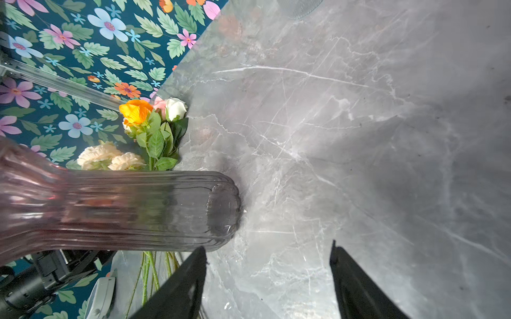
<question>how far forward must the claw go to be level with the vase seen at [64, 208]</question>
<answer>Approximately 5.0 centimetres</answer>
<question>From the jaws, how far left or right is the vase seen at [64, 208]?</question>
<answer>Left 16.1 centimetres</answer>
